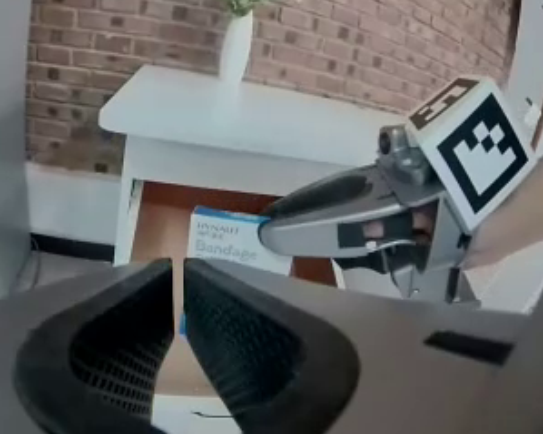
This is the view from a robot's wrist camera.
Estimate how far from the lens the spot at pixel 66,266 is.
About 0.852 m
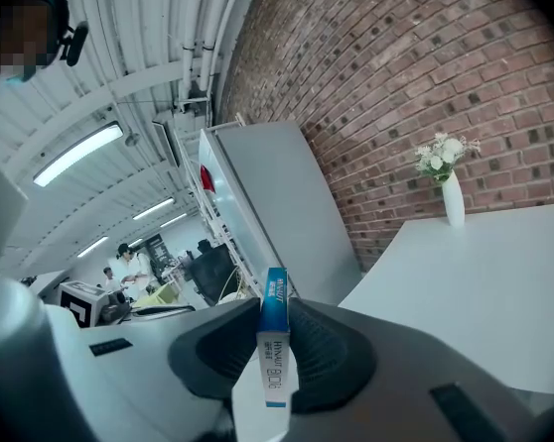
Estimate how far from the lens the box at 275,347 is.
About 0.082 m
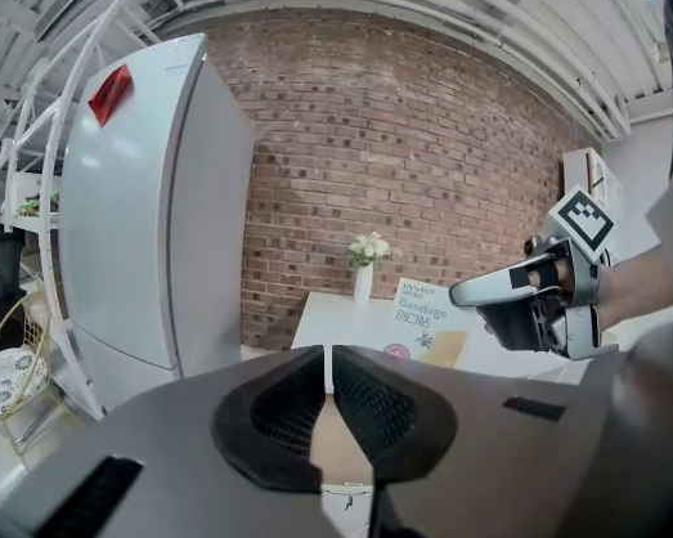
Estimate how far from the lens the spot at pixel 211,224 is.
About 0.563 m
